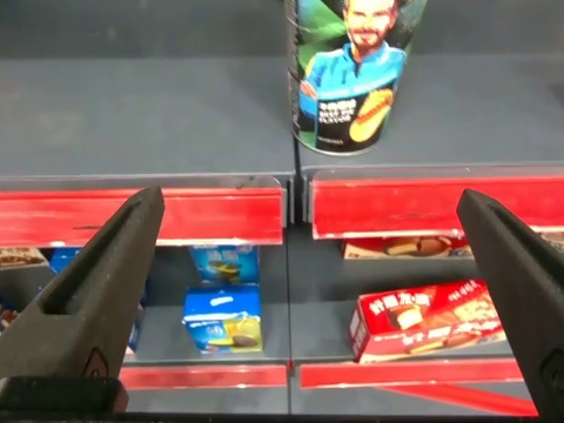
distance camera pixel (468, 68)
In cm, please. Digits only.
31.5
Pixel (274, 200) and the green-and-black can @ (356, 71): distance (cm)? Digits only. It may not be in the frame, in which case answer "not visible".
9.2
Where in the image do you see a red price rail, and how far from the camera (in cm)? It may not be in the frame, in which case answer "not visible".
(206, 216), 25.3 cm
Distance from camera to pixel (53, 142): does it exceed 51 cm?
No.
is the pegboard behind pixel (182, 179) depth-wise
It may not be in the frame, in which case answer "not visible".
not visible
